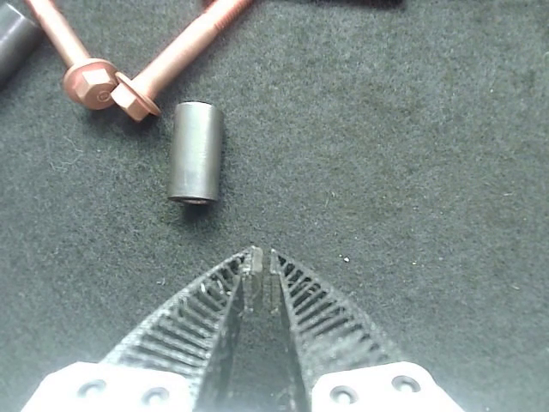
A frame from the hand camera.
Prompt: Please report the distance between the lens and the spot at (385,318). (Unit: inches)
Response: 5.3 inches

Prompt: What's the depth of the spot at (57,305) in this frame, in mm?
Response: 156 millimetres

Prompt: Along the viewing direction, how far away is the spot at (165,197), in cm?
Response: 15.8 centimetres

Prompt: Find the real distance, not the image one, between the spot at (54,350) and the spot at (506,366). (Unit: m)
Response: 0.163 metres

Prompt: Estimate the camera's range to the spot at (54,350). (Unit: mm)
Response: 153 millimetres

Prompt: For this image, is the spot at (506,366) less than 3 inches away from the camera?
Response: no

